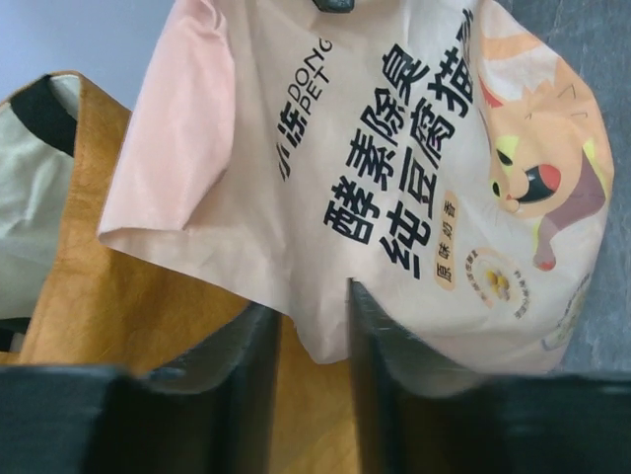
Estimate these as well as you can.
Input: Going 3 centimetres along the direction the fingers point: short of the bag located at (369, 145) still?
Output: Yes
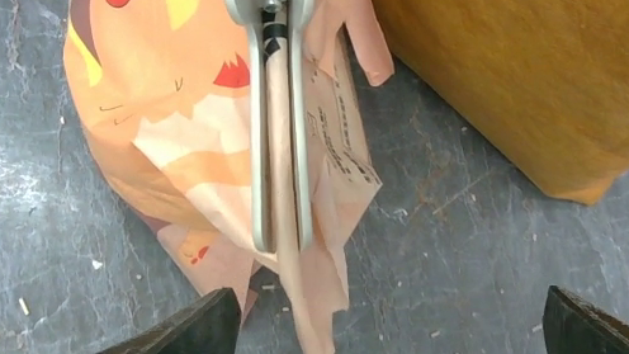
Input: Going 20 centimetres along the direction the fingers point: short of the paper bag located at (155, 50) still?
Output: No
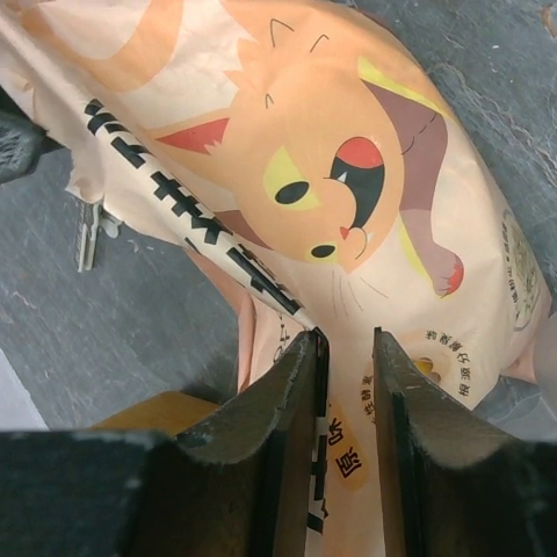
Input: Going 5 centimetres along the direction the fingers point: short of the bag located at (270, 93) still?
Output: Yes
